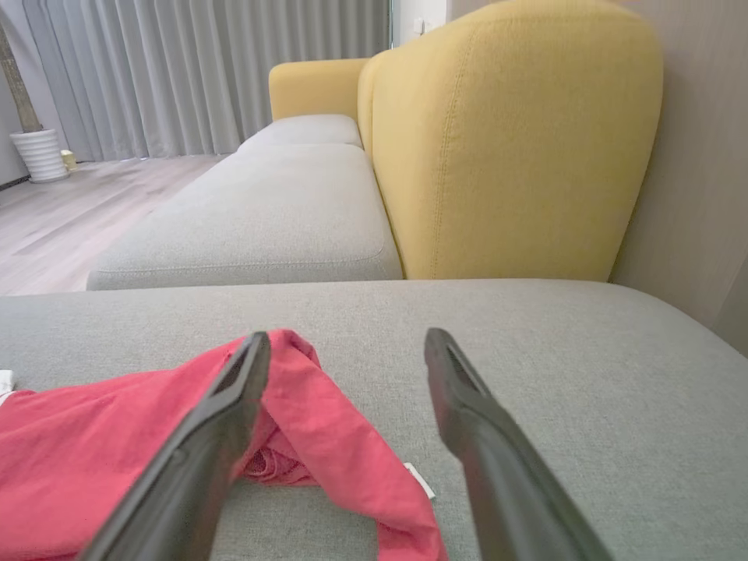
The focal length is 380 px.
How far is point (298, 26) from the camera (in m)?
3.13
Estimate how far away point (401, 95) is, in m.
0.73
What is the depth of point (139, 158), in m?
3.61
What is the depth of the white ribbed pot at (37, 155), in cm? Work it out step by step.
Actual size ~ 28.0 cm
Edge pixels: (23, 160), (59, 148)
Apparent size = sqrt((59 - 23)**2 + (160 - 148)**2) = 38 px
Distance = focal length * actual size / apparent size = 380 * 28.0 / 38 = 280.0 cm
